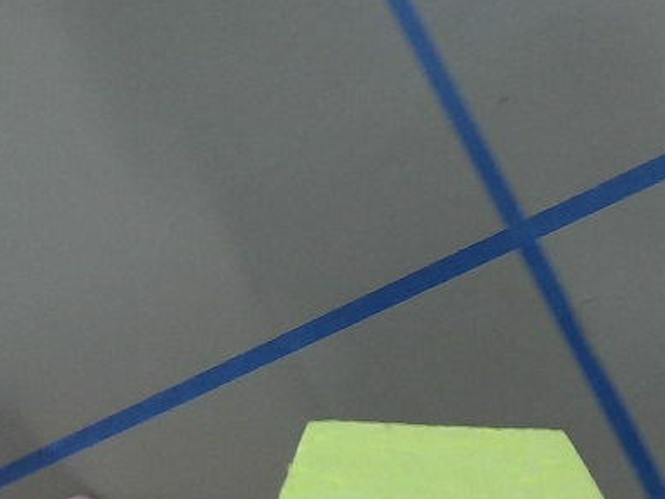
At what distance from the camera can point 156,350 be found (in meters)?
0.40

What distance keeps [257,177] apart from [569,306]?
0.514 feet

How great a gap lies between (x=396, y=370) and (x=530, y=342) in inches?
2.47

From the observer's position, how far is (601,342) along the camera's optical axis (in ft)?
1.11

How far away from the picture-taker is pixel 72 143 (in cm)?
40.5

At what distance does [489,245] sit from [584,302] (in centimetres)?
4.8

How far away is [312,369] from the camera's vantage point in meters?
0.38

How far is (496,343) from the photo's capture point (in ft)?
1.15

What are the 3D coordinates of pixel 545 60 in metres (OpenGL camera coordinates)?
(0.093, 0.083, -0.335)

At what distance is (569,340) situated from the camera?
0.34m

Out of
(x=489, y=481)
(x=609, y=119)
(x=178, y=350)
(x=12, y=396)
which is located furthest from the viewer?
(x=12, y=396)

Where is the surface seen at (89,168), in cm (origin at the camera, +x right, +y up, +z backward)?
(-12.4, 4.1, -40.3)

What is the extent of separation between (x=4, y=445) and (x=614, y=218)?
333 mm

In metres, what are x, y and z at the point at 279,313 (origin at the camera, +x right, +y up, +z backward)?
(-0.025, -0.030, -0.379)

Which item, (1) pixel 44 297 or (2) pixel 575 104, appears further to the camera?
(1) pixel 44 297

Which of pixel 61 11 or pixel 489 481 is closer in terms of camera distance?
pixel 489 481

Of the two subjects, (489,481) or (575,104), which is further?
(575,104)

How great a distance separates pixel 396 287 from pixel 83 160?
173mm

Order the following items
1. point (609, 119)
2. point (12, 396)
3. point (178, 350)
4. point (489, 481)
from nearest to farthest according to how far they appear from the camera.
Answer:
point (489, 481) < point (609, 119) < point (178, 350) < point (12, 396)

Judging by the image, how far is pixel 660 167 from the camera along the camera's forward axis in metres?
0.33

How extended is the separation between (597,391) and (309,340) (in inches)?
5.23

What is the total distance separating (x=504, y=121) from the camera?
1.121 feet

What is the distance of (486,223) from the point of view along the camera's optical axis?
1.140 ft
